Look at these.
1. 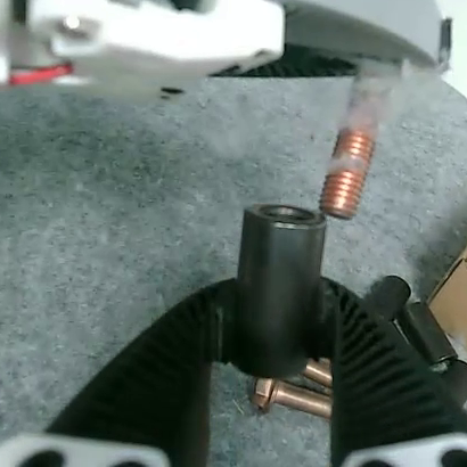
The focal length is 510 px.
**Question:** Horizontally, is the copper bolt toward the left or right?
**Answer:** Right.

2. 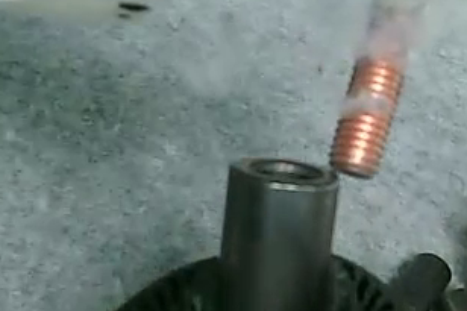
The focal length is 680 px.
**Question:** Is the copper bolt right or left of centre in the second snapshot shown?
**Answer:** Right.

